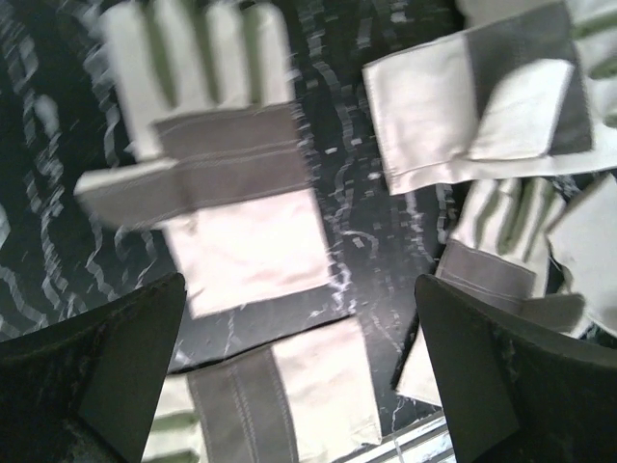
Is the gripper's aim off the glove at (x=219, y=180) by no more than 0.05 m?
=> no
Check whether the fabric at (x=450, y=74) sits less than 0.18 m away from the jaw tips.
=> no
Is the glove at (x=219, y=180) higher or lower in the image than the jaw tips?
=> higher
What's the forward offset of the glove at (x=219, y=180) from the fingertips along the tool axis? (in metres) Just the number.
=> 0.147
